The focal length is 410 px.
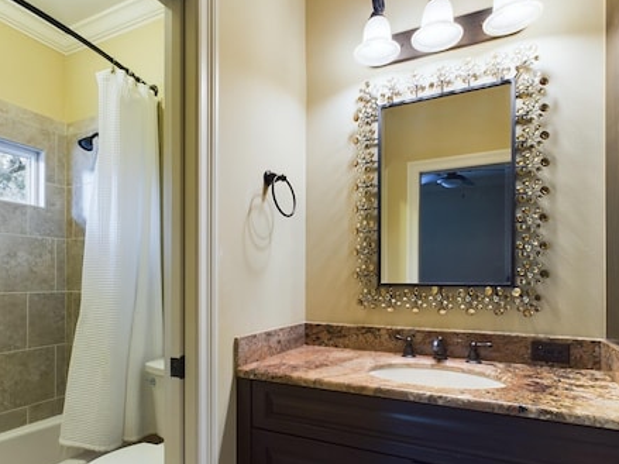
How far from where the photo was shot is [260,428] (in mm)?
1304

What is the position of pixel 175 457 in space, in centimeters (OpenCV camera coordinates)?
(-41, 69, 119)

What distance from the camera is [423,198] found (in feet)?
5.53

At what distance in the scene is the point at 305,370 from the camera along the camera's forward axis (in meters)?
1.32

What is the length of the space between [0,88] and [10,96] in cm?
6

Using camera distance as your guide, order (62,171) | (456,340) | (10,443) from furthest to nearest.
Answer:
(62,171)
(10,443)
(456,340)

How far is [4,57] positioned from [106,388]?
6.30 ft

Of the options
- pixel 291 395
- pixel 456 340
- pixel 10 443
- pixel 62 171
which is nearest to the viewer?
pixel 291 395

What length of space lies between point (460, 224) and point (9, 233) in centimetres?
232

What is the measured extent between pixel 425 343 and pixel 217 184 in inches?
39.3

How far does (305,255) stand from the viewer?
185 cm

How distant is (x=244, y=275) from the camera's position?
1418mm

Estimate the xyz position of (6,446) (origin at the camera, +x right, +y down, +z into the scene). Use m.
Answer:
(-1.61, 1.14, 2.02)

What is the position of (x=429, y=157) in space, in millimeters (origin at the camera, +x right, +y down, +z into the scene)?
(481, -298, 1697)

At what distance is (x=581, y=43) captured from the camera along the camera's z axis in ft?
4.86

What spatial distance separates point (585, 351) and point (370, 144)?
3.57 feet

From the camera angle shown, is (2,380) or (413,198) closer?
(413,198)

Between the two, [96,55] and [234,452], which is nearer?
[234,452]

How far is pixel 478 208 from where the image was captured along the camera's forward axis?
1.59m

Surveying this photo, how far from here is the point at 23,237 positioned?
224 centimetres

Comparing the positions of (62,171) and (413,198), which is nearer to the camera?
(413,198)

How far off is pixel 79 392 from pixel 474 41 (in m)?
2.22

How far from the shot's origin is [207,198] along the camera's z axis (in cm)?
124
